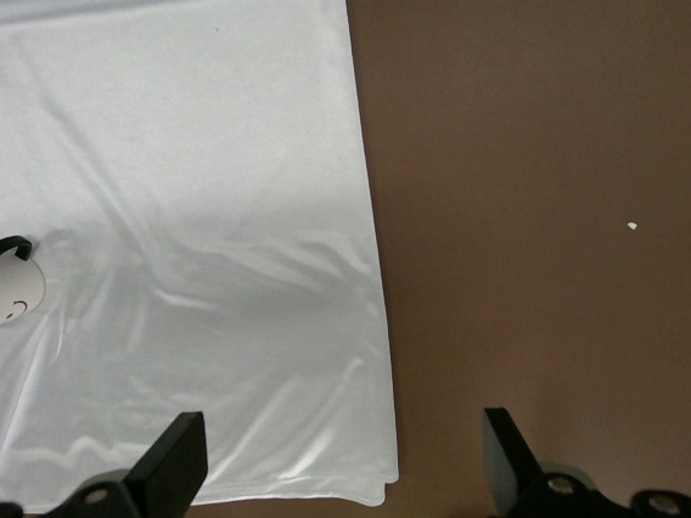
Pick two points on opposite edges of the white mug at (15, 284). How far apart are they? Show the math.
Actual span: about 10.1 cm
Edge pixels: (15, 236), (15, 319)
Span in pixels = 319 - 236 = 83 px
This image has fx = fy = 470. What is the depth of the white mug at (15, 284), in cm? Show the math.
Distance from the camera = focal length * actual span / span in pixels = 470 * 10.1 / 83 = 57.2 cm
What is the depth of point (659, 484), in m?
0.63
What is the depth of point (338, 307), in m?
0.59
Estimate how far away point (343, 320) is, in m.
0.60
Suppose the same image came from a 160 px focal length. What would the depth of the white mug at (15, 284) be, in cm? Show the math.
Distance from the camera = focal length * actual span / span in pixels = 160 * 10.1 / 83 = 19.5 cm
